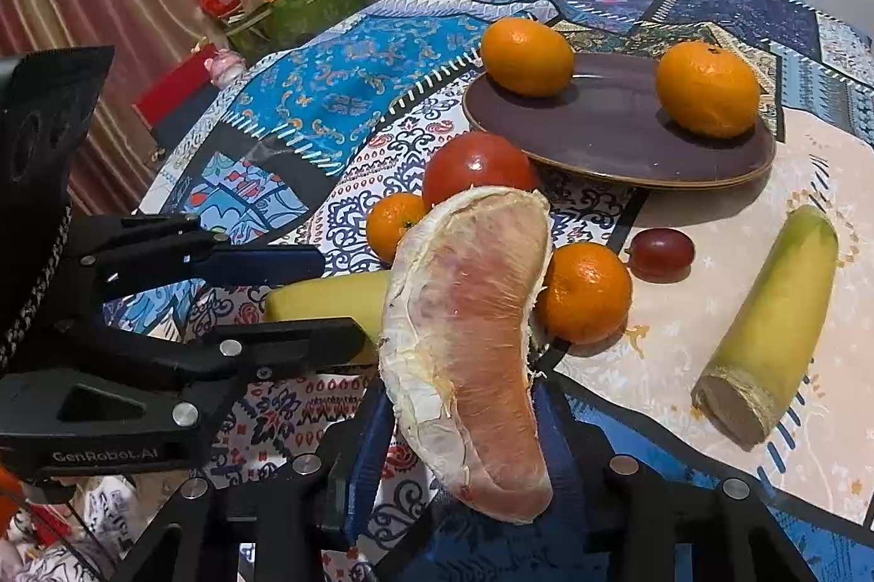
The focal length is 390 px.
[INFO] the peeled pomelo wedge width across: 4.4 centimeters.
